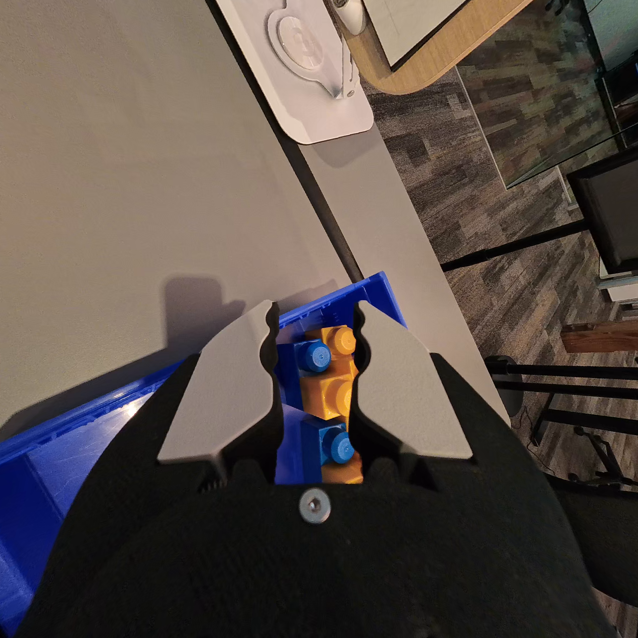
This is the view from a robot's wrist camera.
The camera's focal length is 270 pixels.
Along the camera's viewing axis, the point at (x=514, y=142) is 2.37 m out.
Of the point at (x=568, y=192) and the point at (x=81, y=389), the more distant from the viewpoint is the point at (x=568, y=192).
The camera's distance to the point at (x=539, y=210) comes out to 2.44 m.
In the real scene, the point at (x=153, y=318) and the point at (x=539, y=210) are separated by 3.24 m, point to point.
